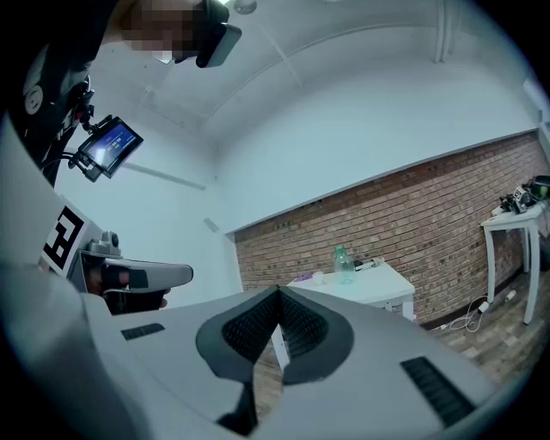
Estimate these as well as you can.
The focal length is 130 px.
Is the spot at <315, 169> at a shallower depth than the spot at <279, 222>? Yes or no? Yes.
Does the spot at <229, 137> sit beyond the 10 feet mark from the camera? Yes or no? No.
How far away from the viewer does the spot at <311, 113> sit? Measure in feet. 4.0
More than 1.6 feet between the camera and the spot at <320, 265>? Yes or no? Yes.
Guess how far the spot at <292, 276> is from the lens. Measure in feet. 4.2
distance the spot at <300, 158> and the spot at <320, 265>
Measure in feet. 3.5
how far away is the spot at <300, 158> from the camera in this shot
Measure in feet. 4.1
